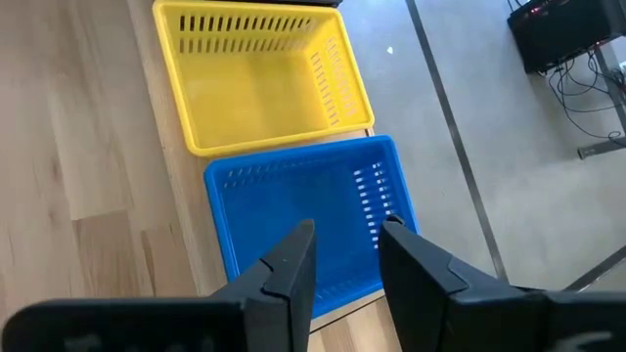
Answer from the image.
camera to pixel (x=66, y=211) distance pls I'd estimate 9.7 in.
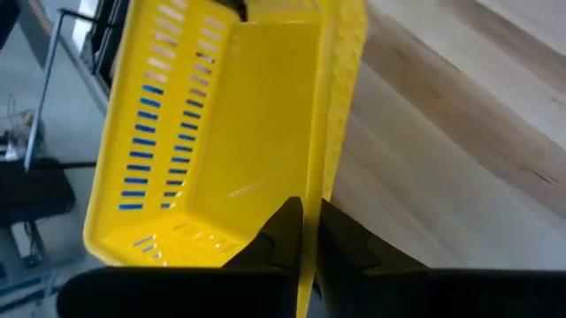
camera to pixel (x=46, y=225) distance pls I'd estimate 122.2 in.
